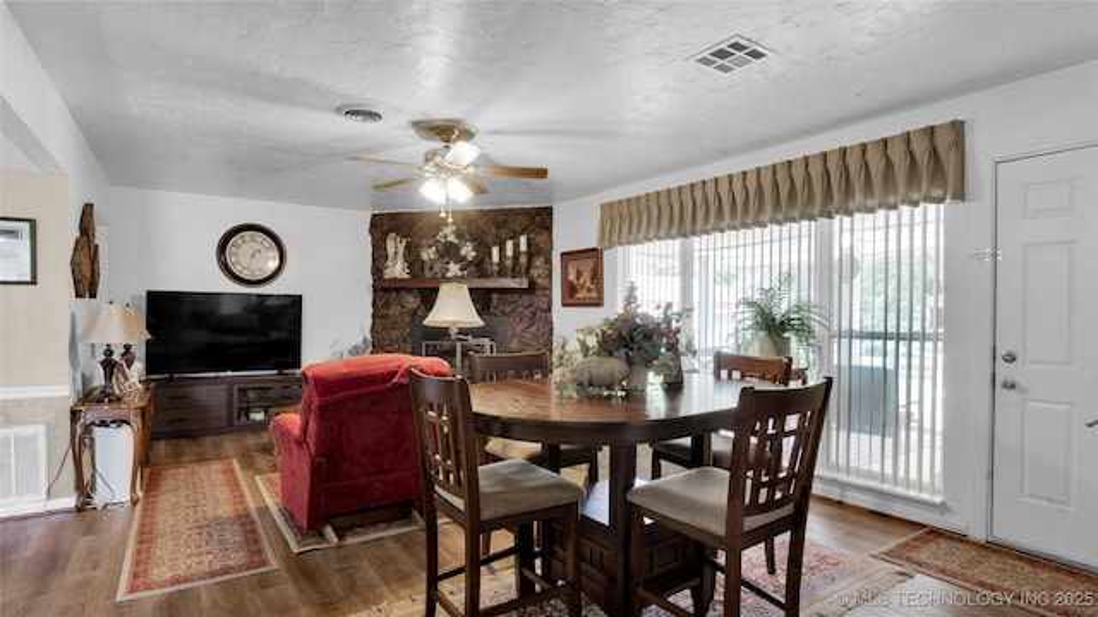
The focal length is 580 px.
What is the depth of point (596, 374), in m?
2.412
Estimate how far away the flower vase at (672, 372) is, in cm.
257.2
